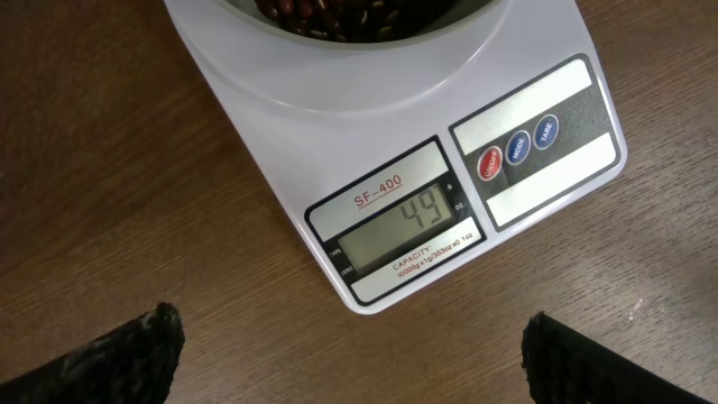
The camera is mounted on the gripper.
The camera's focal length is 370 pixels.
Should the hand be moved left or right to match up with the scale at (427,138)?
right
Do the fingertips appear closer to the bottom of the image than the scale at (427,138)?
yes
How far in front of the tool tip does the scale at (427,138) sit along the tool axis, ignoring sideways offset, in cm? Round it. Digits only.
8
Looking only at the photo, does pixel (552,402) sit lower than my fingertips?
yes
